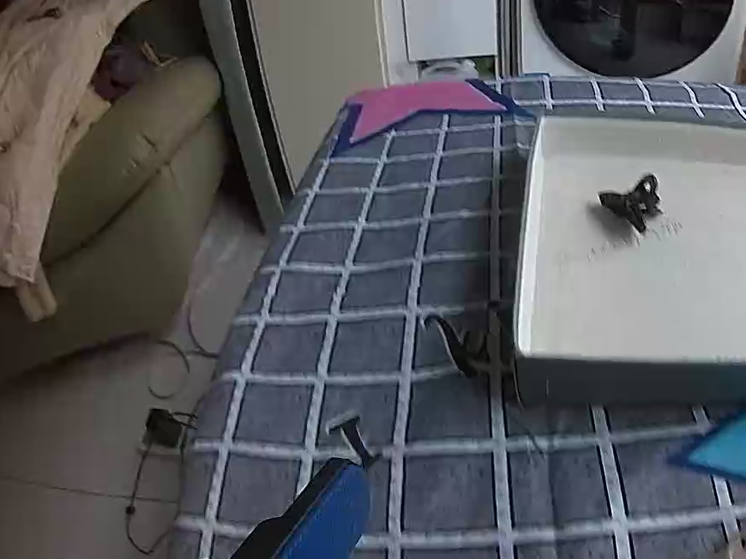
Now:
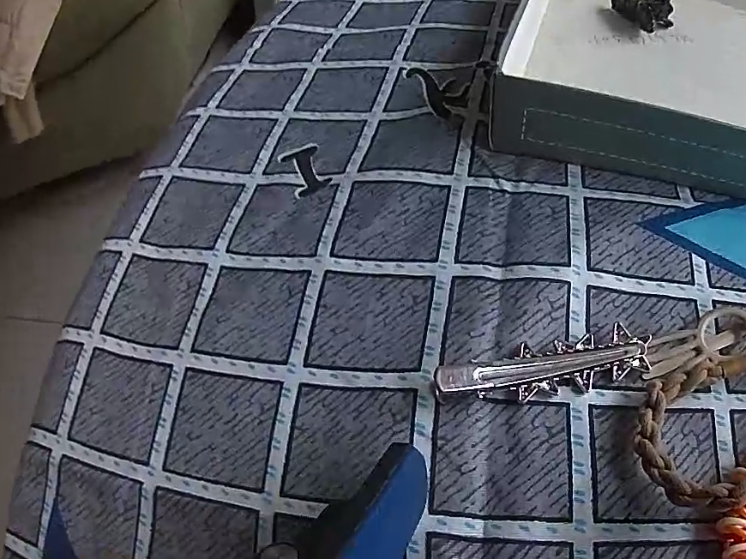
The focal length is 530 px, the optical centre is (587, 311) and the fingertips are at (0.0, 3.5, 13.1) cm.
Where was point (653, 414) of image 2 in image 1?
out of view
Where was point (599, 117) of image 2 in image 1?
[614, 374]
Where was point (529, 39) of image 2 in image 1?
[531, 283]
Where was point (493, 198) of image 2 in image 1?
[533, 460]
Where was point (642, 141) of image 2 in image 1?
[656, 385]
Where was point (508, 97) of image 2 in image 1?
[529, 371]
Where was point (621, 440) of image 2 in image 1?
out of view
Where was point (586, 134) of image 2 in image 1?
[604, 388]
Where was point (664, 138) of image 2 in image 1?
[676, 380]
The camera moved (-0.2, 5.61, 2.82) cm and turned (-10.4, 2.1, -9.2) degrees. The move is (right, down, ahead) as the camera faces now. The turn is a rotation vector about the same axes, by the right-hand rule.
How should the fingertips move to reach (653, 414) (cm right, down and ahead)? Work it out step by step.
Match in image 1: out of view, so can't triangulate
Depth by eye ~ 14.0 cm
Right of the camera = (x - centre x) * depth / focal length = (653 - 587) * 14.0 / 530 = 1.7 cm
Down from the camera = (y - centre y) * depth / focal length = (414 - 311) * 14.0 / 530 = 2.7 cm
From the fingertips = (right, down, depth) - fingertips = (1.7, 2.7, 14.0) - (0.0, 3.5, 13.1) = (1.7, -0.8, 0.9) cm
Is that point where the fingertips would close? maybe
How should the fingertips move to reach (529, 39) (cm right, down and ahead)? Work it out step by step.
Match in image 1: (531, 283)
Lens distortion: too large to triangulate
Depth by eye ~ 22.8 cm
Right of the camera ~ -2.8 cm
Down from the camera ~ -12.9 cm
From the fingertips = (right, down, depth) - fingertips = (-2.8, -12.9, 22.8) - (0.0, 3.5, 13.1) = (-2.8, -16.4, 9.7) cm
Is that point where the fingertips would close? no
